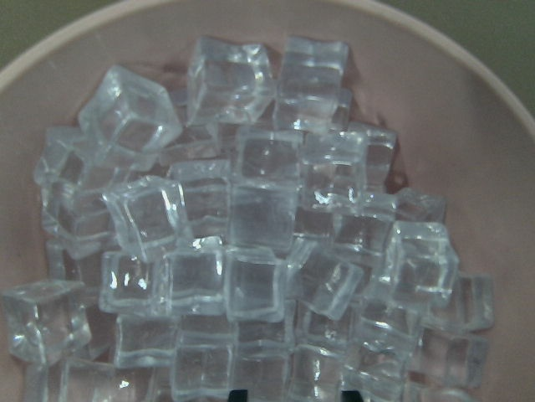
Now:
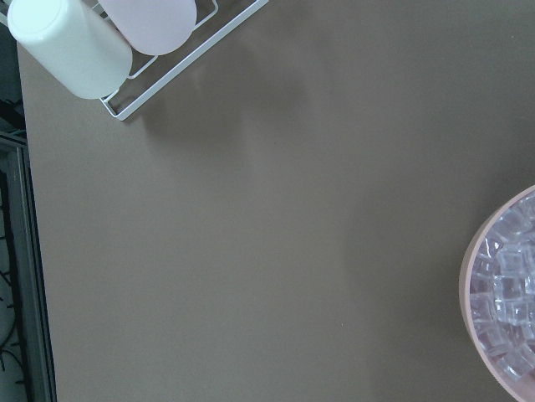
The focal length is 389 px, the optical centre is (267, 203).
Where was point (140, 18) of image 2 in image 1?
out of view
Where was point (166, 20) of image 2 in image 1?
out of view
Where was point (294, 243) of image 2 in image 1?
out of view
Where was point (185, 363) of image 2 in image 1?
out of view
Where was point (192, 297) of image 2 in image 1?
out of view
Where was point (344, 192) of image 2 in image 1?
out of view
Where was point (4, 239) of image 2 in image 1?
out of view
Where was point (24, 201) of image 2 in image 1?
out of view
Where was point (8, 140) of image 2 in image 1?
out of view
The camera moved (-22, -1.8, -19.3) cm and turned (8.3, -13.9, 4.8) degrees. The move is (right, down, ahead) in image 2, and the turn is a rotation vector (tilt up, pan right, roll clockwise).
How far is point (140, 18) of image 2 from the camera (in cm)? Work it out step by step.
In image 1: out of view, so can't triangulate
Depth ~ 33.9 cm
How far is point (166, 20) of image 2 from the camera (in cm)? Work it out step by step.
In image 1: out of view, so can't triangulate
Depth ~ 35.2 cm
